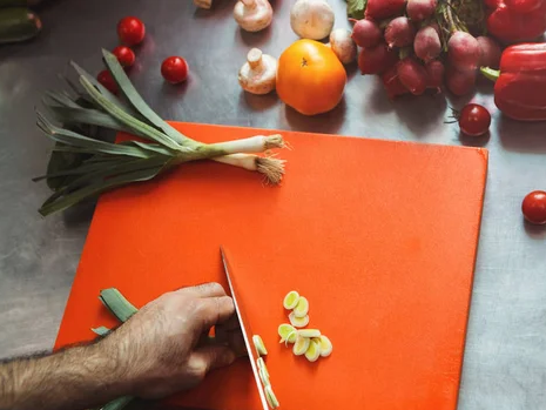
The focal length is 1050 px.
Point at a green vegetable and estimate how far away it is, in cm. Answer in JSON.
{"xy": [126, 156], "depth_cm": 116.4}
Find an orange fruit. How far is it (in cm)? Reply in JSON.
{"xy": [310, 78], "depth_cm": 115.9}
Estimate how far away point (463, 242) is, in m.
1.111
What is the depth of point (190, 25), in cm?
131.3
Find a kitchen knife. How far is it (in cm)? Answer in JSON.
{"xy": [247, 337], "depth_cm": 105.4}
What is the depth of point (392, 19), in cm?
115.7
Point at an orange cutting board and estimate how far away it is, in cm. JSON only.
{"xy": [317, 250], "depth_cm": 112.5}
